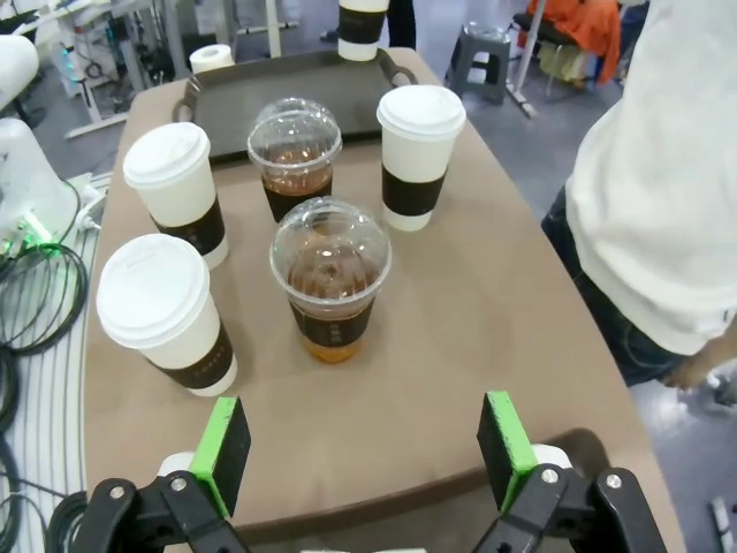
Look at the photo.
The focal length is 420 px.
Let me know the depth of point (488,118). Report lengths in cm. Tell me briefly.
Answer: I'd estimate 217.0cm.
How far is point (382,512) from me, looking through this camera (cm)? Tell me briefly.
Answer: 32.8cm, roughly.
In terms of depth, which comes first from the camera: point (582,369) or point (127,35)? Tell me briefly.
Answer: Point (582,369) is nearer.
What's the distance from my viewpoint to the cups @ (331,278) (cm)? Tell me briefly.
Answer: The camera is 28.2cm from the cups @ (331,278).
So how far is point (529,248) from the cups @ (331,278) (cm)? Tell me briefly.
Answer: Best guess: 32.3cm.
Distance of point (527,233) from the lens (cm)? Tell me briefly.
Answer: Somewhere near 51.8cm.
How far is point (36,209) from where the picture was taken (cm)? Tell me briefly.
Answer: 59.2cm.
